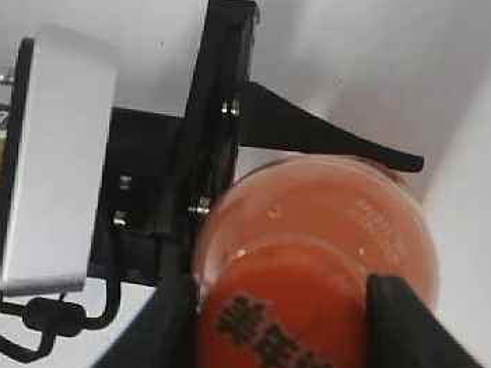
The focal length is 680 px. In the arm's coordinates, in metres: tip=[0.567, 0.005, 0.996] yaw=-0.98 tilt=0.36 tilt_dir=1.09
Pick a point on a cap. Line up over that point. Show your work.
Cap: pixel (281, 351)
Where the gripper would land: (285, 327)
Gap right in the picture ≈ 0.001 m
Gap up in the picture ≈ 0.000 m
Picture right, in the arm's axes = (cos(yaw), sin(yaw)) = (cos(-0.98), sin(-0.98)) = (0.557, -0.830)
Picture up, in the arm's axes = (-sin(yaw), cos(yaw)) = (0.830, 0.557)
Move = gap right × picture right + gap up × picture up = 0.001 × (0.557, -0.830) + 0.000 × (0.830, 0.557) = (0.001, -0.001) m
Target = tip + move = (0.567, 0.005) + (0.001, -0.001) = (0.568, 0.004) m
Distance to move = √(0.001² + (-0.001)²) = 0.001 m
Lined up before the move (within 0.02 m)? 0.001 < 0.02, so yes
